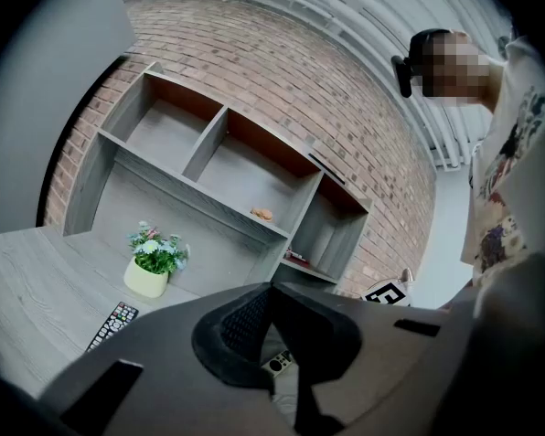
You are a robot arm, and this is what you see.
[request] how much deeper in the frame is the spot at pixel (x=341, y=213) than the spot at pixel (x=287, y=124)
I need it in millimetres.
[reply] approximately 85 mm
[request] Pick the nearer of the spot at pixel (x=263, y=228) and the spot at pixel (x=294, y=188).
[reply] the spot at pixel (x=263, y=228)
[request] camera to the spot at pixel (x=229, y=174) distance pls
I need it in millimetres.
[reply] approximately 420 mm
[request] Camera distance of the spot at pixel (x=178, y=174), in millimetres?
[reply] approximately 260 mm
[request] How far from the camera would you say the spot at pixel (x=376, y=145) is, in millimetres?
[reply] approximately 632 mm
